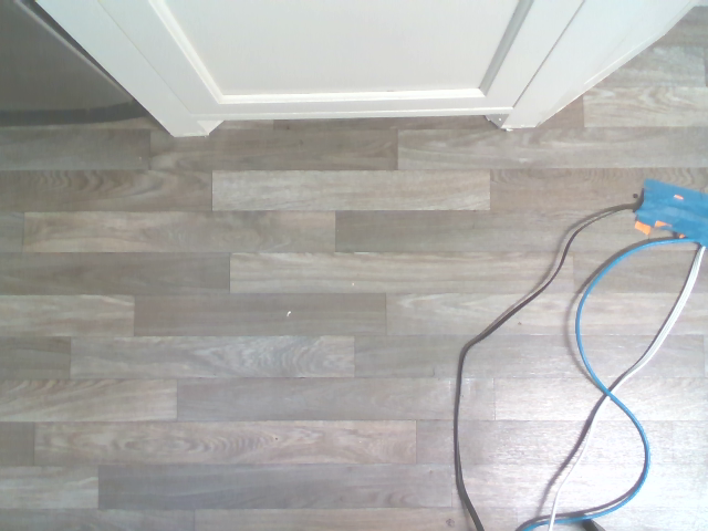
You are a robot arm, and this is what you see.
Range to the spot at 37,37? -> around 735 mm
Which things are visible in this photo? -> The photo shows a white panelled piece of furniture, a wood-look plank floor, several cables, a blue object with orange patches, and part of a dark grey surface.
Which has the lower depth value, the cupboard door @ 331,50 or the spot at 211,191? -> the cupboard door @ 331,50
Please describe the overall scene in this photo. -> The photo looks down on a floor of greyish-brown wood-look planks, with a white panelled piece of furniture at the top and a dark grey surface in the upper left corner. On the right, a dark cable, a blue cable and a whitish cable extend from a blue object with orange patches. Most of the remaining floor is clear.
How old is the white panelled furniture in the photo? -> The age of the white panelled furniture cannot be determined from the photo.
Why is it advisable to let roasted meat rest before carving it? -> Resting allows the juices to settle within the meat, so that less liquid is lost when it is carved.
